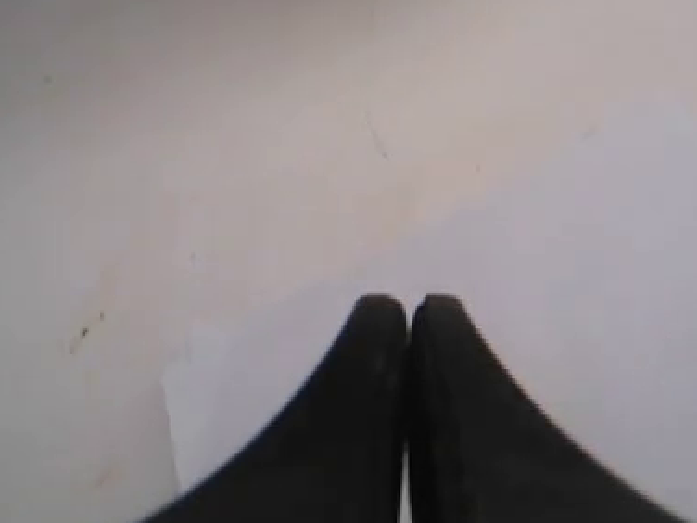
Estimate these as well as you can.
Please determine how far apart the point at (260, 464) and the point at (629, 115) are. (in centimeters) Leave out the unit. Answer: 31.3
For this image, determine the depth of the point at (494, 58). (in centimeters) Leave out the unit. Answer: 40.8
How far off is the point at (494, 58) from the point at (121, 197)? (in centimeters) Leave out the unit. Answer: 19.4
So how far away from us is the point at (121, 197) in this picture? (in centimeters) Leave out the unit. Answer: 45.7
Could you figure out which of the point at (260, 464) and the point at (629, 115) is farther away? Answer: point at (629, 115)
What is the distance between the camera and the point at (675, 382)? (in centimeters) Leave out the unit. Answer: 29.5
